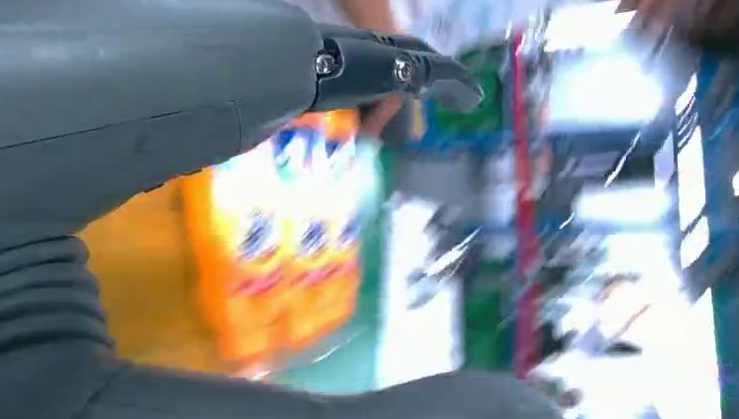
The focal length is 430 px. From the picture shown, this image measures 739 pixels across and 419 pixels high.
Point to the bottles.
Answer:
[291, 242]

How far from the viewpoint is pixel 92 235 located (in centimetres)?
30.4

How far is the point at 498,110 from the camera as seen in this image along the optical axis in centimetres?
230.5

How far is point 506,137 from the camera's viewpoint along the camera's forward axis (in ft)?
7.56

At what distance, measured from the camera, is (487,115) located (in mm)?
2334
